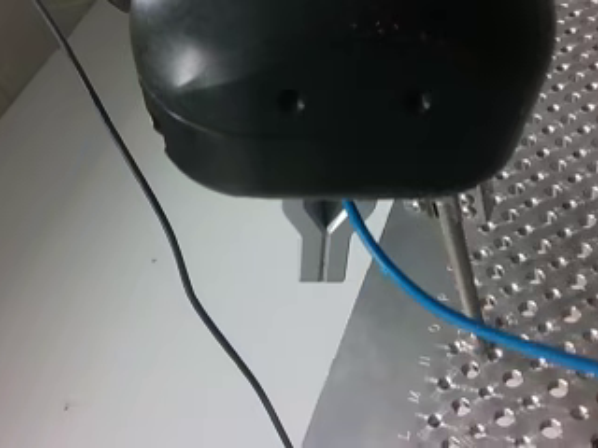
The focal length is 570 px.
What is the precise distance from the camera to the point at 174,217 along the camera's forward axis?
1.542 metres

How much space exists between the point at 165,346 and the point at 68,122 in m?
1.235

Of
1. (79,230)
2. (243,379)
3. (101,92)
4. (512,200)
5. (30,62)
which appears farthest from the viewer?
(30,62)

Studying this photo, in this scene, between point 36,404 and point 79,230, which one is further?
point 79,230

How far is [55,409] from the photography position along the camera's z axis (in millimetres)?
1262

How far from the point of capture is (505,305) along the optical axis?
30.1cm

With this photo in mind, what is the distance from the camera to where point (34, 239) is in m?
1.724

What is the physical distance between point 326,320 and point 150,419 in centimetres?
41.6

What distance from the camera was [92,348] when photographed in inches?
52.76

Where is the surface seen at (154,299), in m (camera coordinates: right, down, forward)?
(-0.353, 0.185, 1.370)

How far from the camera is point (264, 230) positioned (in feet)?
4.556

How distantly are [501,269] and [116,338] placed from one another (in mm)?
1179

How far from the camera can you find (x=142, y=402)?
1189 mm

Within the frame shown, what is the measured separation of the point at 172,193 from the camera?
63.53 inches

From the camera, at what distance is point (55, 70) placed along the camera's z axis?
2496 mm

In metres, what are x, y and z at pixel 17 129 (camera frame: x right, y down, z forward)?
(-1.122, -0.376, 2.253)

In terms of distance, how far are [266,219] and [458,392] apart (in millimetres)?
1147

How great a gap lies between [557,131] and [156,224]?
131.3cm

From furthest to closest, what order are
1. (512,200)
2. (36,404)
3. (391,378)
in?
(36,404), (512,200), (391,378)

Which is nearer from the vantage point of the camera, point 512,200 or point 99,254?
point 512,200

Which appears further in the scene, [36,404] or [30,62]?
[30,62]

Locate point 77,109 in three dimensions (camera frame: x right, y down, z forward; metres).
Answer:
(-0.849, -0.441, 2.173)

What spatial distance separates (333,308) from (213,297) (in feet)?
0.978
